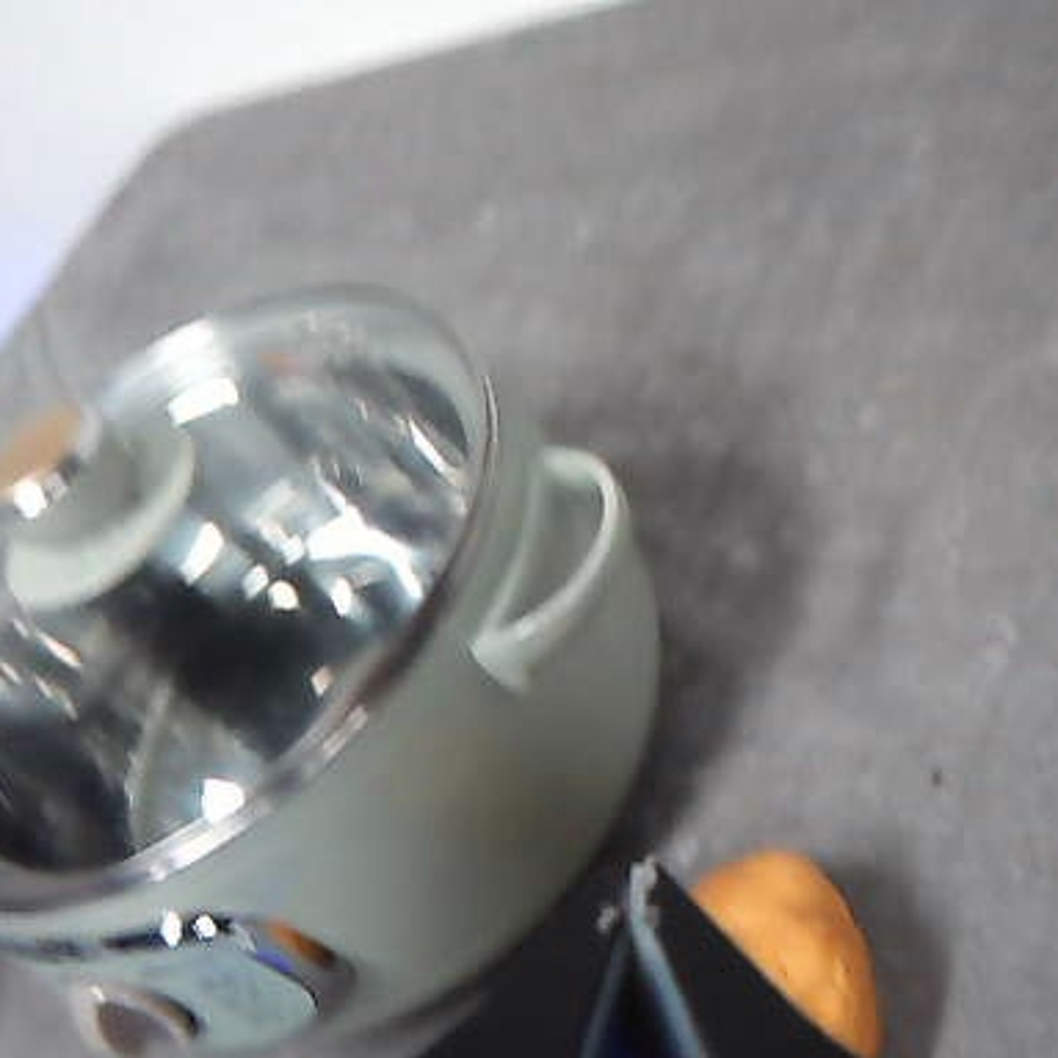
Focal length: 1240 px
object width the pot - 21.4 cm
viewer distance to the pot - 49.7 cm
